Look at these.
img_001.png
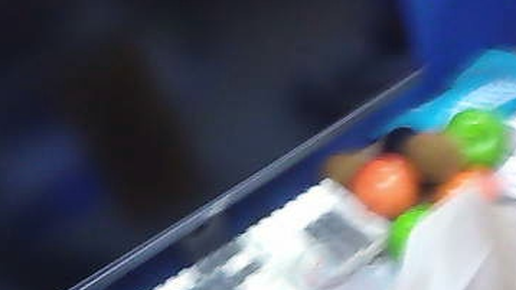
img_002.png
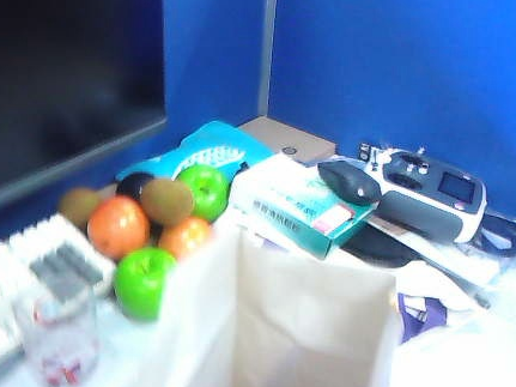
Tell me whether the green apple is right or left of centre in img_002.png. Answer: left
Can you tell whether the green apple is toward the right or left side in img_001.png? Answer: right
